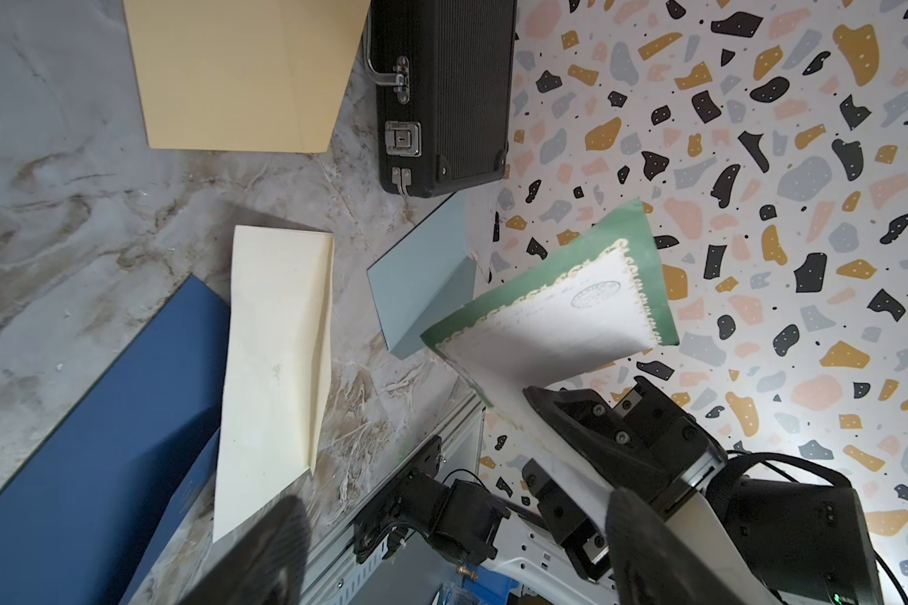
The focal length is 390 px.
Input: Someone facing the camera is told to glance toward the envelope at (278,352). With 12 o'clock straight ahead, should they glance nearer 9 o'clock or 3 o'clock?
Output: 3 o'clock.
Input: Suppose the robot wants the envelope dead centre in its view. Should it rotate the camera right or left?
Output: Left.
